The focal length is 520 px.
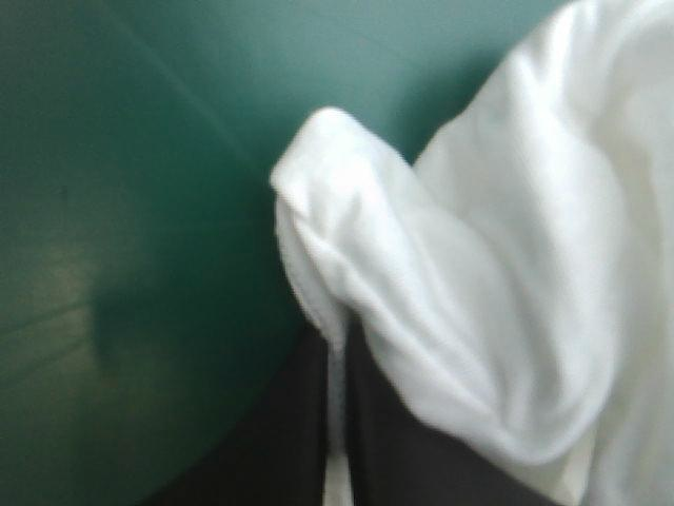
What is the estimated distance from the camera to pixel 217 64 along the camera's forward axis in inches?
4.10

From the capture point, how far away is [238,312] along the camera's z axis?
0.376 feet

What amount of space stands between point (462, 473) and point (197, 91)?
0.271 ft

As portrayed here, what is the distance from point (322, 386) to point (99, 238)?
2.21 inches

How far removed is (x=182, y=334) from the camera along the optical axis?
0.12 m

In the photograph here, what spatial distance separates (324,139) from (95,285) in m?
0.06

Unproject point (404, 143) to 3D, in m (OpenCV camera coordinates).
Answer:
(0.015, -0.018, 0.110)

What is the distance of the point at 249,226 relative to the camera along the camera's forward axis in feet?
0.36

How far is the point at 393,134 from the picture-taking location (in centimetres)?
10.9

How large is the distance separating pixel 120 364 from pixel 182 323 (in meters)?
0.02

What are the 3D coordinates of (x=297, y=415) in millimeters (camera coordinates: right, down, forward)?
(-5, 29, 80)

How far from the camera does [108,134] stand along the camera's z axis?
0.11m

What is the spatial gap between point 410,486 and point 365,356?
38 millimetres

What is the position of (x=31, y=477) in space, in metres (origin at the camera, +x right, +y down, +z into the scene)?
(-0.068, 0.057, 0.119)

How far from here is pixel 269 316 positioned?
0.12 meters

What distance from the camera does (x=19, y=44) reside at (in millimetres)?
101

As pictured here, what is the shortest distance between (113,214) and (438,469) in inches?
3.15

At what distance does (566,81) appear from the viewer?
0.10 meters
